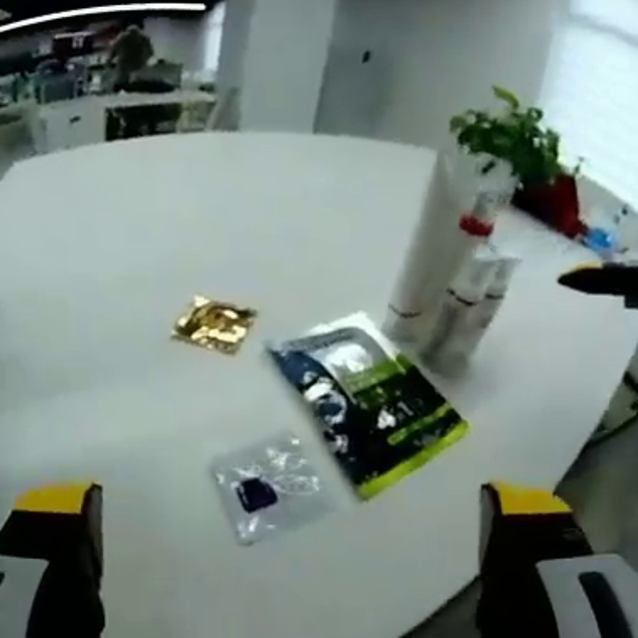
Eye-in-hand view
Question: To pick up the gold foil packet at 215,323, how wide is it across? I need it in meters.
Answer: 0.066 meters

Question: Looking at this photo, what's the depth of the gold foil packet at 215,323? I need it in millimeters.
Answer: 331 millimeters

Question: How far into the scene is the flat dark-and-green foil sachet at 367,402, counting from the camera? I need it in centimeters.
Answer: 27.8 centimeters

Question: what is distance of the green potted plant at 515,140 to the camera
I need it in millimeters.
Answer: 765 millimeters

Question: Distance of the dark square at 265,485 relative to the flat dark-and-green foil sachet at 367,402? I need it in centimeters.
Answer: 10.7 centimeters

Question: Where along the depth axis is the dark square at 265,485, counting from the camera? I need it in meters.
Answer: 0.219 meters

